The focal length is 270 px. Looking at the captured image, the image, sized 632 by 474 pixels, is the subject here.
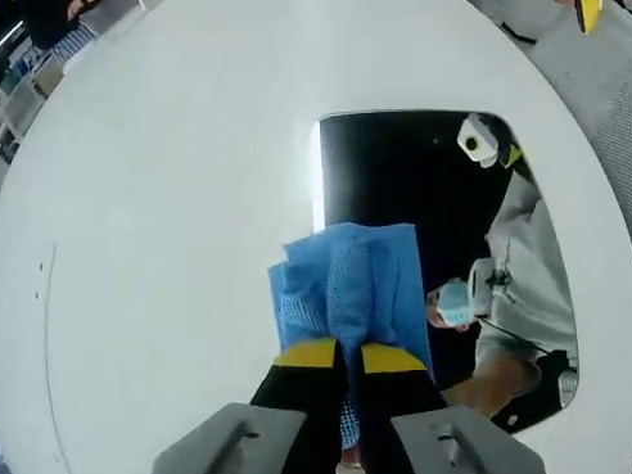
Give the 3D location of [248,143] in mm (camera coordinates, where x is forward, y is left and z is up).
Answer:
(201, 54, 73)

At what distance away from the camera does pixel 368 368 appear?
8.9cm

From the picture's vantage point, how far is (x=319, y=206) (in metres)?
0.17

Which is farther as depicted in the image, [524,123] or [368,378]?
[524,123]

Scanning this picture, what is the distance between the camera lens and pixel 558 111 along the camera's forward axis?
0.17 metres

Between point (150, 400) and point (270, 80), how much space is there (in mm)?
291

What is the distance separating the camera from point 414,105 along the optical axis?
0.19 m

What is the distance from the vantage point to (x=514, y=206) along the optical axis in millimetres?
147

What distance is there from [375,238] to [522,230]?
0.347ft

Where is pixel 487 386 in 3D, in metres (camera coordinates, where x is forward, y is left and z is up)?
(0.116, -0.096, -0.087)

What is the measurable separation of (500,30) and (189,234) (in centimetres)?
47.3

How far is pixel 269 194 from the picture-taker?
179 millimetres

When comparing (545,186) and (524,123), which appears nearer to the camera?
(545,186)

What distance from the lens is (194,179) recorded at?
198mm

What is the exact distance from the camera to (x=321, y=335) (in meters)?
0.12

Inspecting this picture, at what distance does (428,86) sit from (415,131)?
0.07 metres

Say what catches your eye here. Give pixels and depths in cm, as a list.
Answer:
- blue cleaning cloth [355,280]: 11.8 cm
